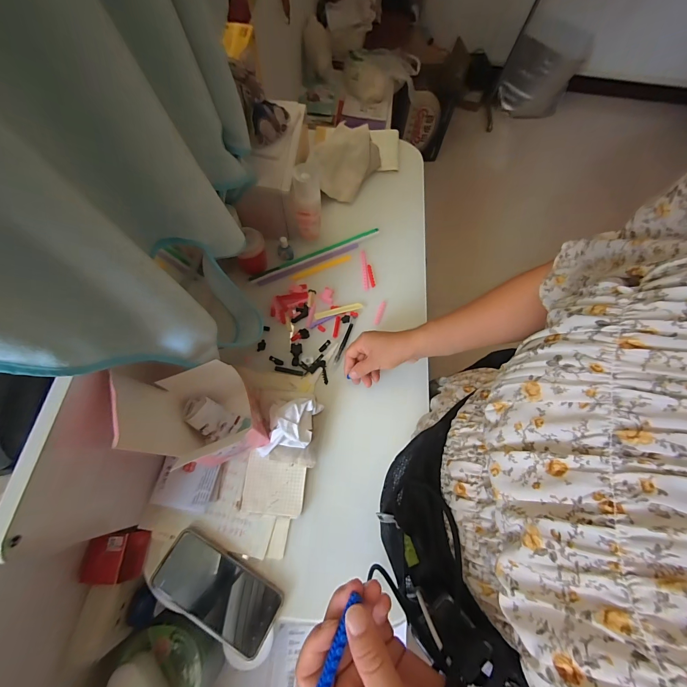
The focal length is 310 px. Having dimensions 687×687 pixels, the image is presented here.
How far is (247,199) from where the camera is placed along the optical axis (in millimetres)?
546

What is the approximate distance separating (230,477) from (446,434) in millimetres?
325

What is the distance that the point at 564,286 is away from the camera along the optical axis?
0.313 meters

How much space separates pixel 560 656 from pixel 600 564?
0.050m

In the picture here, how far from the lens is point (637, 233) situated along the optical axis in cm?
24.7

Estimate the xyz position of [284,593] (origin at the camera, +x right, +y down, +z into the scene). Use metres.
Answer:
(-0.078, 0.328, 0.401)

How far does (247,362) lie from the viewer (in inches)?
20.31

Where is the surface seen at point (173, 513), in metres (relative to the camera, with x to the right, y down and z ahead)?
(-0.241, 0.241, 0.434)

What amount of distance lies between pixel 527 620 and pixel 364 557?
31.8 cm

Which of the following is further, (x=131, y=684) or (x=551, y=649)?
(x=131, y=684)

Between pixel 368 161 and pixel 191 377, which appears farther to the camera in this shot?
pixel 368 161

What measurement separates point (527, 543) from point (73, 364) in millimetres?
332

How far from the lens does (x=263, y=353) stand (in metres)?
0.530

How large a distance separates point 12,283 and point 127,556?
1.228 ft

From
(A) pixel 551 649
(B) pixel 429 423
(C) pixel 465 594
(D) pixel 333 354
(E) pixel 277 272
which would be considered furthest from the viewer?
(E) pixel 277 272

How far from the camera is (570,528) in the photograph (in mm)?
158

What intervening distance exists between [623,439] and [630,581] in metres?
0.062

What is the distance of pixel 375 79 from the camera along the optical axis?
130.0cm

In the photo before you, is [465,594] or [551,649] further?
[465,594]

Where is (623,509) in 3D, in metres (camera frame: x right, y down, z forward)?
(0.135, 0.080, 0.148)

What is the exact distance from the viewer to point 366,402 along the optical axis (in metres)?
0.522

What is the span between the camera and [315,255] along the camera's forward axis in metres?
0.618

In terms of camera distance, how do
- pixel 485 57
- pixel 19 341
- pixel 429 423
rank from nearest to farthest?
1. pixel 19 341
2. pixel 429 423
3. pixel 485 57
